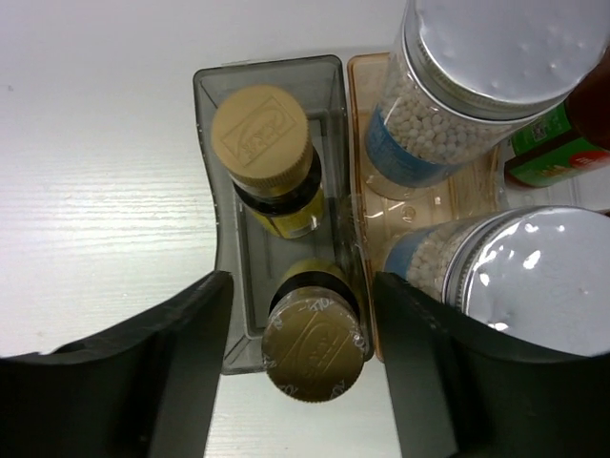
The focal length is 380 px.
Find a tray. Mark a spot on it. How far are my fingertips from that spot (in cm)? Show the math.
Where the fingertips would meet: at (301, 280), depth ≈ 14.9 cm
Tray: at (257, 257), depth ≈ 25.3 cm
Forward = object depth - fingertip depth = 25.3 - 14.9 = 10.4 cm
Right of the fingertips ≈ -3.0 cm
Down from the fingertips ≈ -0.1 cm
Straight-line distance = √(forward² + right² + down²) = √(10.4² + (-3.0)² + (-0.1)²) = 10.8 cm
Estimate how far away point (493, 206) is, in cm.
21.8
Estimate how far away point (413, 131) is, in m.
0.14
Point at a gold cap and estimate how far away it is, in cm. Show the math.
Position in the image: (261, 142)
Edges: (262, 85), (262, 187)
Size in pixels = 187 - 85 = 102 px
Real size ≈ 2.8 cm
Depth = focal length × real size / size in pixels = 380 × 2.8 / 102 = 10.4 cm
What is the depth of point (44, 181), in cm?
26.2
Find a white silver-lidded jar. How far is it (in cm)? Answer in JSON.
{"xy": [526, 269], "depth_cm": 10.0}
